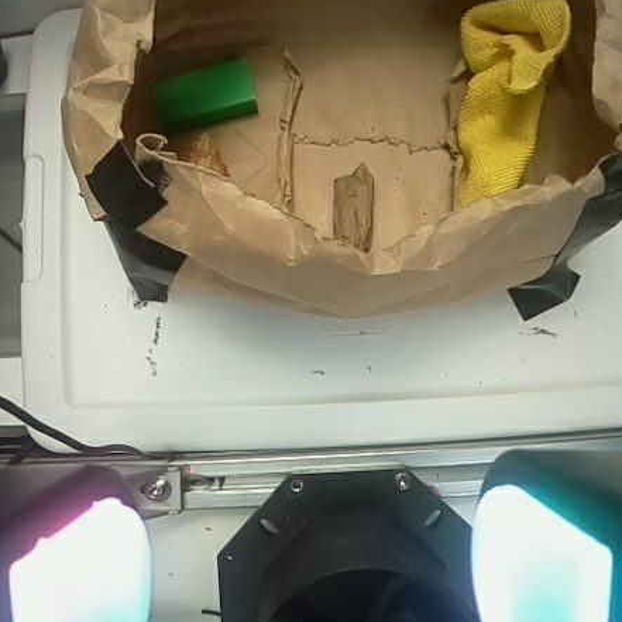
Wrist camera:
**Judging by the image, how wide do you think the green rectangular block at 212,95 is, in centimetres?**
3.3

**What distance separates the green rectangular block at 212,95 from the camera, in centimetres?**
28.1

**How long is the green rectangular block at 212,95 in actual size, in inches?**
2.4

